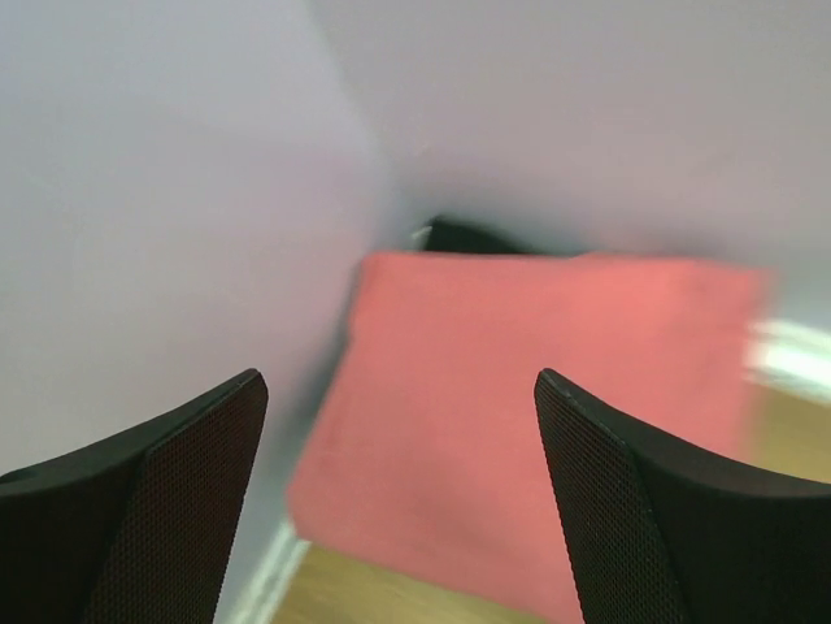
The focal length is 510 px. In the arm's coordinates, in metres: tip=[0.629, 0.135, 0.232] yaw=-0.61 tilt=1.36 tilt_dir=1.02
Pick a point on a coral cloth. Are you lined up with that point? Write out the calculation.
Coral cloth: pixel (422, 481)
Spot straight below the gripper: (484, 477)
Error right in the picture: about -0.037 m
Error up in the picture: about 0.001 m
Picture right, in the arm's axes = (cos(yaw), sin(yaw)) = (cos(-0.61), sin(-0.61)) = (0.820, -0.573)
Picture up, in the arm's axes = (-sin(yaw), cos(yaw)) = (0.573, 0.820)
Move = error right * picture right + error up * picture up = -0.037 * (0.820, -0.573) + 0.001 * (0.573, 0.820) = (-0.030, 0.022) m
Target = tip + move = (0.629, 0.135) + (-0.030, 0.022) = (0.599, 0.157) m
Distance to move = sqrt((-0.030)^2 + 0.022^2) = 0.037 m
Lined up (within 0.02 m)? 0.037 >= 0.02, so no
